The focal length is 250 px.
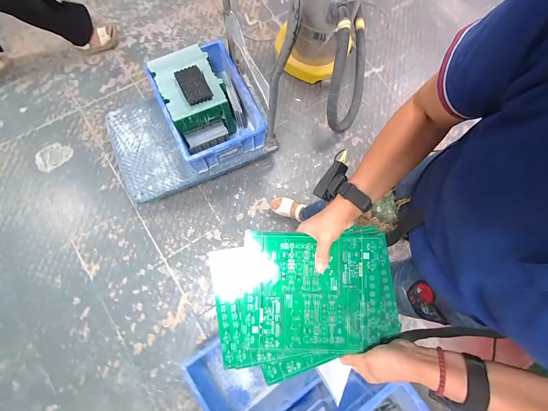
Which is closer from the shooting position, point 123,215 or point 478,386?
point 478,386

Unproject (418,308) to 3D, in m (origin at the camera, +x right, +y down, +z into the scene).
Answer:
(0.339, 0.242, 0.588)

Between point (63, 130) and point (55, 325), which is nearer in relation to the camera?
point (55, 325)

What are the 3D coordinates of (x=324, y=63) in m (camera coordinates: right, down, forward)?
(0.268, -0.747, 1.319)

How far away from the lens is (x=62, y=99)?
1404 millimetres

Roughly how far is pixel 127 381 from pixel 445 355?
4.099 ft

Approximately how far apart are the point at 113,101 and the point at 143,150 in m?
0.477

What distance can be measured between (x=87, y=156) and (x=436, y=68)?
82.02 inches

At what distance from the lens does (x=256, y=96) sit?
1.263 m

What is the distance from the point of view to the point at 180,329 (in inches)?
44.32

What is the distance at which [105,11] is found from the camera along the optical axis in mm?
1565

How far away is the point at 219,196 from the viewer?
128.0cm

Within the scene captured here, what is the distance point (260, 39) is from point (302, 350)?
1.688 m

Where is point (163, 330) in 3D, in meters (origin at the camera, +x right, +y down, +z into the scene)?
(-0.493, 0.562, 1.126)

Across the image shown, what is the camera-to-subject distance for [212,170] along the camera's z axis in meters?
1.147

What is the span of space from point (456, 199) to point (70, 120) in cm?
176.1

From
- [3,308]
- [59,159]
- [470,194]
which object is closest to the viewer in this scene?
[470,194]

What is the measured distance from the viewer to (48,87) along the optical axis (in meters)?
1.408

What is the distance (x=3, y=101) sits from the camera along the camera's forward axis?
137.7cm

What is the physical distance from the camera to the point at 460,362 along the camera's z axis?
0.350 m

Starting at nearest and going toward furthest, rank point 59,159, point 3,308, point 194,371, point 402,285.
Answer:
1. point 402,285
2. point 194,371
3. point 3,308
4. point 59,159

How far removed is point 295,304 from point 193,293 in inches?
35.18

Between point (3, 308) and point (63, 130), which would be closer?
point (3, 308)
